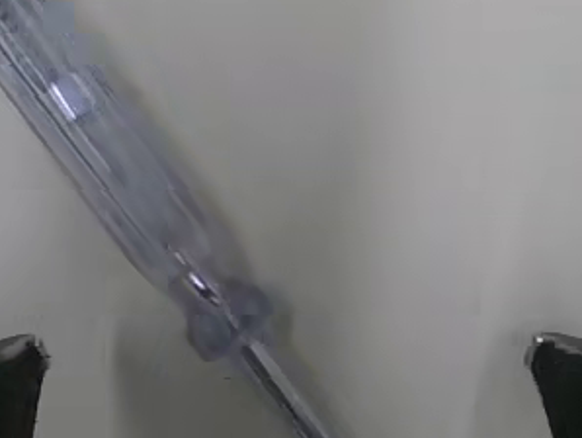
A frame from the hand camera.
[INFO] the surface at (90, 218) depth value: 113 mm.
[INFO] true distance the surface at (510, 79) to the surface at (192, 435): 69 mm.
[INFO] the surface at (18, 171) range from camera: 114 mm.
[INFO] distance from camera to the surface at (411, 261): 112 mm.
